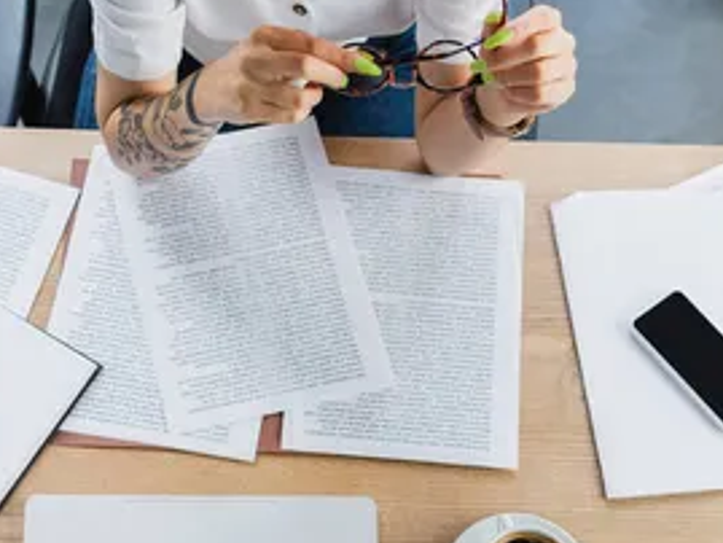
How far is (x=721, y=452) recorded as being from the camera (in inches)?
44.9

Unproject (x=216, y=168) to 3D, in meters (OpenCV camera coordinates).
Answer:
(-0.14, -0.10, 1.24)

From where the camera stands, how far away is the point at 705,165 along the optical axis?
4.22 feet

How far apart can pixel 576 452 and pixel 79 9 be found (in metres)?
0.77

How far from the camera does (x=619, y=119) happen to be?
7.50 feet

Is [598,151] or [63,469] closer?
[63,469]

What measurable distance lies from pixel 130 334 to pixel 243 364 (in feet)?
0.34

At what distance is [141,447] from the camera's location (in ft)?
3.63

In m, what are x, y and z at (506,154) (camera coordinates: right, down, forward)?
(0.14, -0.11, 1.28)

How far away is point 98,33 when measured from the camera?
4.02ft

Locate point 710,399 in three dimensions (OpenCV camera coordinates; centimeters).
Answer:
(30, 11, 115)

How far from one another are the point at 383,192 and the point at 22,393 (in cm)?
38

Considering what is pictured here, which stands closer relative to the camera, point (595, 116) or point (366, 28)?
point (366, 28)

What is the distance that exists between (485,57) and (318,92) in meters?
0.14

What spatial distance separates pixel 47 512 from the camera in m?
1.07

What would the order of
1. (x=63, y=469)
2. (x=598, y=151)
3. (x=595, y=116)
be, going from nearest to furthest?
(x=63, y=469) < (x=598, y=151) < (x=595, y=116)

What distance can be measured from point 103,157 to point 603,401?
50 cm

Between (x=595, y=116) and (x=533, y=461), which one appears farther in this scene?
(x=595, y=116)

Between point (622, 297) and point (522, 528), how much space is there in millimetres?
262

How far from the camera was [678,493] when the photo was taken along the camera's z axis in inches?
44.2

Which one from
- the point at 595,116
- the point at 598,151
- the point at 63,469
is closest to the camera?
the point at 63,469

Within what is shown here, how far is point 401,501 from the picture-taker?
110 centimetres

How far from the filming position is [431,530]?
1096 mm
